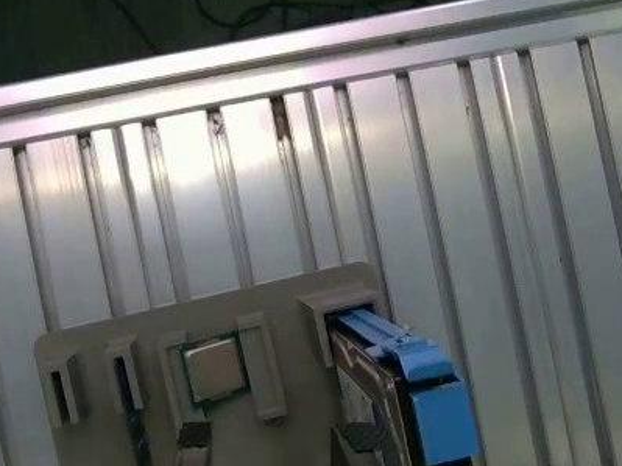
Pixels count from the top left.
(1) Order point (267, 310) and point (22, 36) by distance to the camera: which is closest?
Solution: Point (267, 310).
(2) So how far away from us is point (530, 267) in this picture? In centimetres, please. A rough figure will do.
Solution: Around 41 cm.
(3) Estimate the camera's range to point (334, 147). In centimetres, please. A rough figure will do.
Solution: Around 38 cm.
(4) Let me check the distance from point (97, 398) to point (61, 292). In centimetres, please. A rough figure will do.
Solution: Around 7 cm.
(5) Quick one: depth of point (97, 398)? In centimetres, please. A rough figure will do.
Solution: Around 35 cm.
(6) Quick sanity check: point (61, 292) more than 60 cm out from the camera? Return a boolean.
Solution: False
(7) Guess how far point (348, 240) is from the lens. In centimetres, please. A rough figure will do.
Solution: Around 39 cm.
